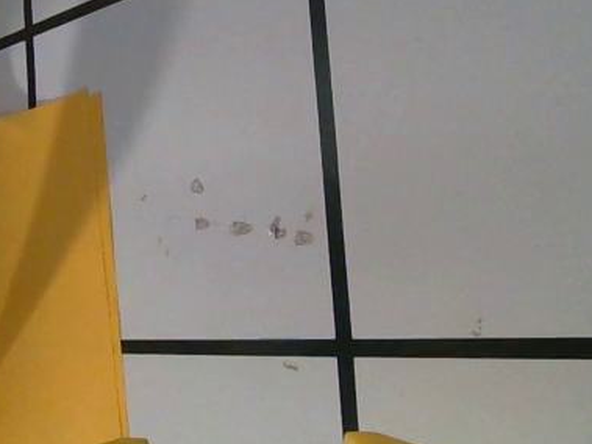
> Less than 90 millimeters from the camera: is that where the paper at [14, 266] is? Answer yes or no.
No.
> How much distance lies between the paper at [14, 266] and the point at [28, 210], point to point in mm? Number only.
19
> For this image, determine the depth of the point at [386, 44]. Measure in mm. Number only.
138
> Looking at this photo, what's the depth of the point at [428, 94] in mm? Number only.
133
